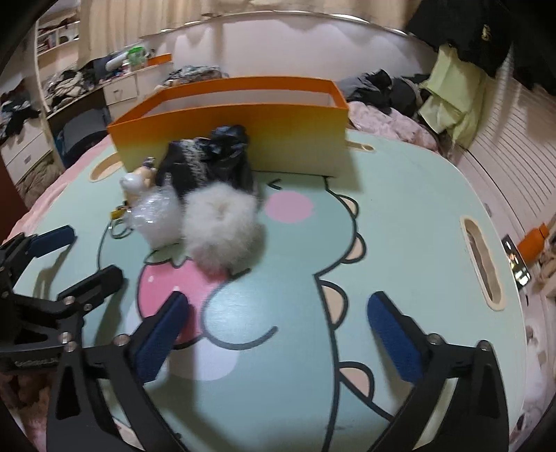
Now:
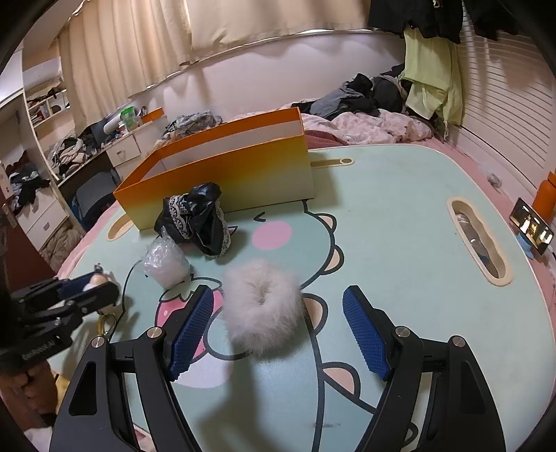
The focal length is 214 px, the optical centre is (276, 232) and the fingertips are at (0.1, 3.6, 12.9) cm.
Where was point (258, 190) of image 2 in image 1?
[279, 153]
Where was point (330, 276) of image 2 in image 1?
[352, 267]
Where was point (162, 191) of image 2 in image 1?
[164, 134]
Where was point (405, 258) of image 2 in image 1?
[422, 264]
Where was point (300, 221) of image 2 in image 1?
[321, 198]
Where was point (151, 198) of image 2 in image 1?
[150, 140]
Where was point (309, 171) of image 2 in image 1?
[342, 148]
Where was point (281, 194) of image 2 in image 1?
[304, 164]
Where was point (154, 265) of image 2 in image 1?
[147, 219]
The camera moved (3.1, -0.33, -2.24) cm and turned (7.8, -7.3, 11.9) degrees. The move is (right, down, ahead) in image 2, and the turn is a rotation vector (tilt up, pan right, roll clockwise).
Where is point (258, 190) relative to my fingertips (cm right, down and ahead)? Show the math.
In image 1: (279, 153)
Lens distortion: small
Corrected for the turn = (279, 153) rotated by (-7.8, 7.3, -11.9) degrees = (293, 182)
Disparity in x = 293 - 258 = 35 px
Pixels from centre = 293 - 276 = 17 px
Depth = (focal length * move right - pixels from centre * move ahead) / disparity = (214 * 3.1 - 17 * (-2.24)) / 35 = (663.4 - (-38.08)) / 35 = 701.48 / 35 = 20.0 cm
Right of the camera = (x - centre x) * depth / focal length = (258 - 276) * 20.0 / 214 = -1.7 cm
Down from the camera = (y - centre y) * depth / focal length = (190 - 232) * 20.0 / 214 = -3.9 cm
From the fingertips = (right, down, depth) - fingertips = (-1.7, -3.9, 20.0) - (0.1, 3.6, 12.9) = (-1.8, -7.5, 7.1) cm
Would the fingertips close on that exact spot? no
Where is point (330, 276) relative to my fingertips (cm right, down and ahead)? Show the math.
In image 1: (352, 267)
Lens distortion: small
Corrected for the turn = (352, 267) rotated by (-7.8, 7.3, -11.9) degrees = (396, 279)
Disparity in x = 396 - 330 = 66 px
Pixels from centre = 396 - 276 = 120 px
Depth = (focal length * move right - pixels from centre * move ahead) / disparity = (214 * 3.1 - 120 * (-2.24)) / 66 = (663.4 - (-268.8)) / 66 = 932.2 / 66 = 14.1 cm
Right of the camera ~ 3.7 cm
Down from the camera ~ 3.0 cm
From the fingertips = (right, down, depth) - fingertips = (3.7, 3.0, 14.1) - (0.1, 3.6, 12.9) = (3.6, -0.6, 1.2) cm
Would the fingertips close on that exact spot? maybe
